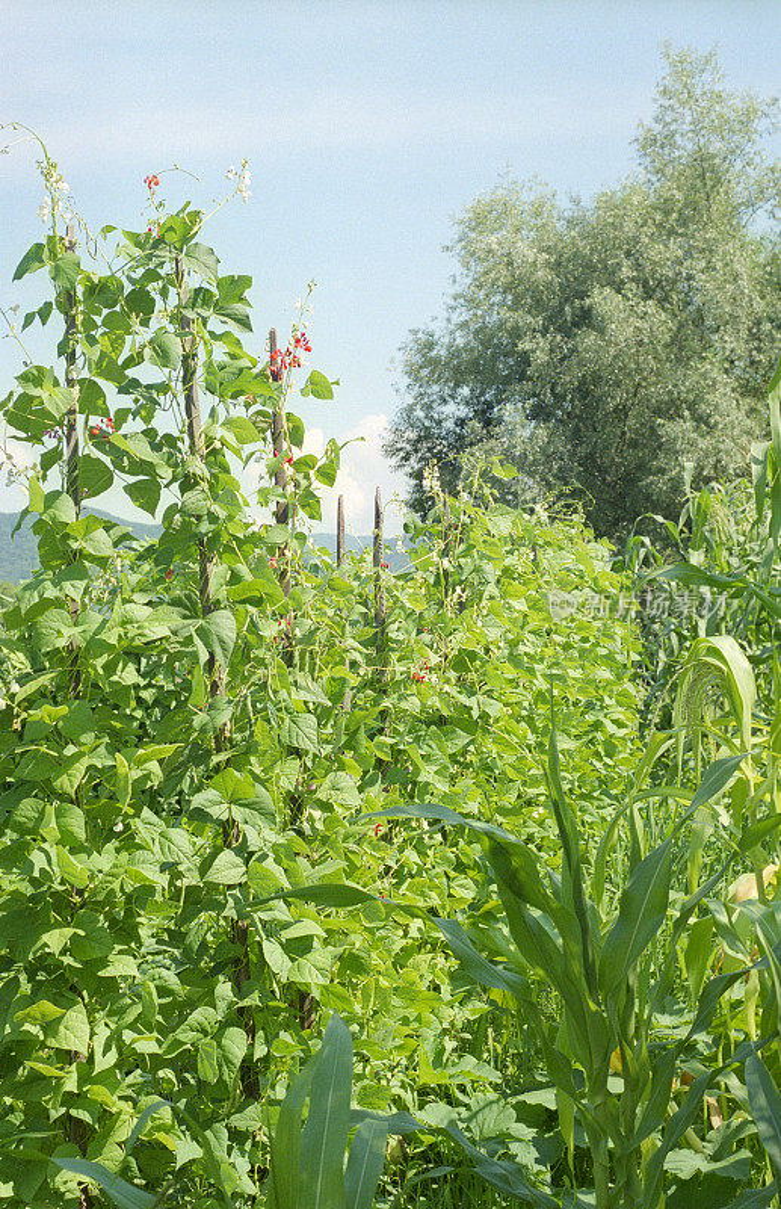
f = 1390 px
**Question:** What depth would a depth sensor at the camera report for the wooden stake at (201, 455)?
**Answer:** About 3.2 m from the camera.

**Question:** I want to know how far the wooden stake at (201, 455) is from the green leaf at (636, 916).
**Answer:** Roughly 1.5 m.

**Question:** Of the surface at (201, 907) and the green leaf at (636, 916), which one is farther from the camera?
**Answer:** My answer is the surface at (201, 907).

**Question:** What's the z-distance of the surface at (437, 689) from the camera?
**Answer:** Roughly 4.6 m.

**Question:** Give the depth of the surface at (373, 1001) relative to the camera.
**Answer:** It's about 3.6 m away.

